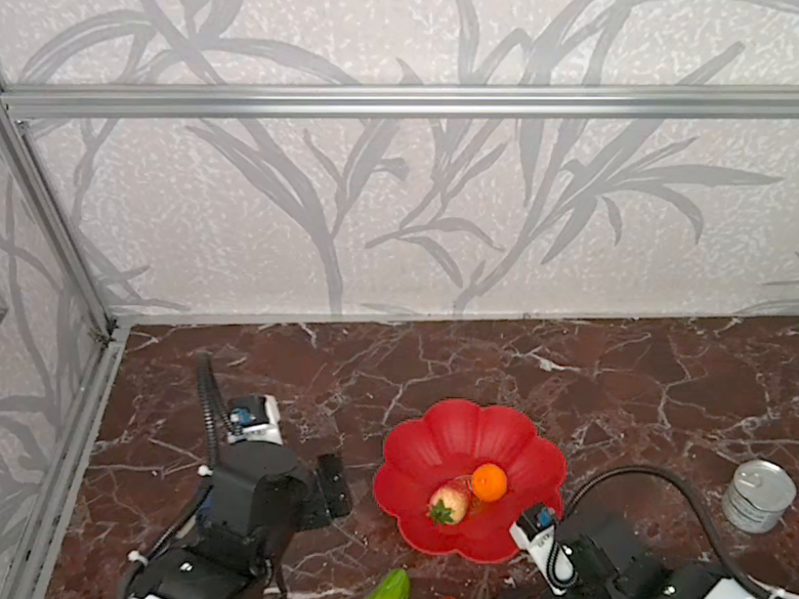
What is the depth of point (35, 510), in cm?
107.1
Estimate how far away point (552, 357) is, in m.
1.199
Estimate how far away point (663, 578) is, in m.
0.694
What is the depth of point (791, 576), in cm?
96.1
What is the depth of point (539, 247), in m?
1.179
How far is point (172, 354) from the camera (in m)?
1.194
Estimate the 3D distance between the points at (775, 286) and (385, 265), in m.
0.642
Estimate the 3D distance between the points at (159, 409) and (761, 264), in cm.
97.1
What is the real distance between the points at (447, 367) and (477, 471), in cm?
22.4
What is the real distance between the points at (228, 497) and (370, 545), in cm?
40.7
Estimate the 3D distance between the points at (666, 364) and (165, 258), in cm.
80.3
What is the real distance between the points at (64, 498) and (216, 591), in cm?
59.2
